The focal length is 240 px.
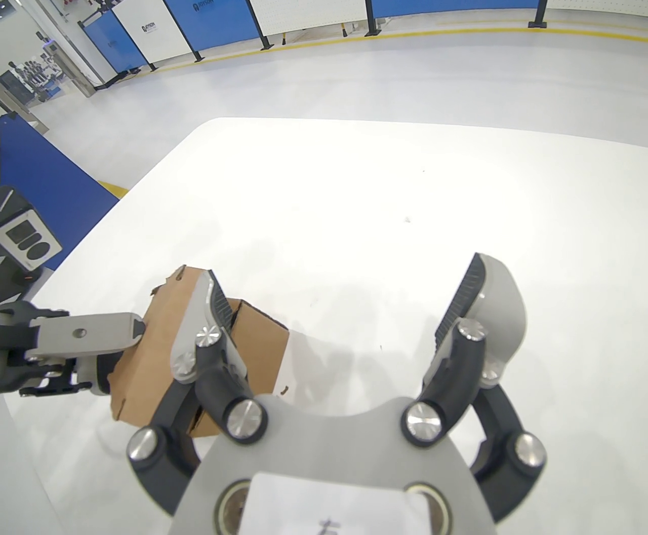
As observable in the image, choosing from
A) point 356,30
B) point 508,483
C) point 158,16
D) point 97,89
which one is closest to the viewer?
point 508,483

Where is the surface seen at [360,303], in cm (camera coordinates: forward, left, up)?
(23.3, -2.4, -4.4)

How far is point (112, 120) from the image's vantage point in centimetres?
316.6

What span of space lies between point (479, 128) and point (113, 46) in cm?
712.6

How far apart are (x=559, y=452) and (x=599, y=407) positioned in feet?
0.142

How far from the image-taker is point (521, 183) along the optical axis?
0.887 feet

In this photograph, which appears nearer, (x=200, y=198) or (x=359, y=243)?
(x=359, y=243)

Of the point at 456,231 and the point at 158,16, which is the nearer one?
the point at 456,231

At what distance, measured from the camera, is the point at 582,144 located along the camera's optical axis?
28.1cm

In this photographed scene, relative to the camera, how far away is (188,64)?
379.1 centimetres

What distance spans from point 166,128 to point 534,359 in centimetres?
335.4

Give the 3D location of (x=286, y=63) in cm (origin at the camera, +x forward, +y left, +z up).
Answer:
(263.8, 56.8, 220.1)

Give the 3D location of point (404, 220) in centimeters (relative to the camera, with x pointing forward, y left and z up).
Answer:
(27.5, -7.8, 4.2)

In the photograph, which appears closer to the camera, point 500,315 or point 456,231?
point 500,315

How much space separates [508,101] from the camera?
143.7 centimetres

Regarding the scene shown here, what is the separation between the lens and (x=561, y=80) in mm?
1433

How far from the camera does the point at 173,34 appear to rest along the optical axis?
11.567ft

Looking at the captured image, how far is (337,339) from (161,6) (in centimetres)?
553.3

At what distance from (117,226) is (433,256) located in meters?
0.506

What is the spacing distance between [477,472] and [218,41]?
512.7 cm

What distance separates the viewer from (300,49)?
283.4 centimetres

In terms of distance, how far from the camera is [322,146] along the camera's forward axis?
0.385 meters

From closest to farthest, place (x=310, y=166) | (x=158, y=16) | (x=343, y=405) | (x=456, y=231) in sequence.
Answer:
(x=343, y=405), (x=456, y=231), (x=310, y=166), (x=158, y=16)
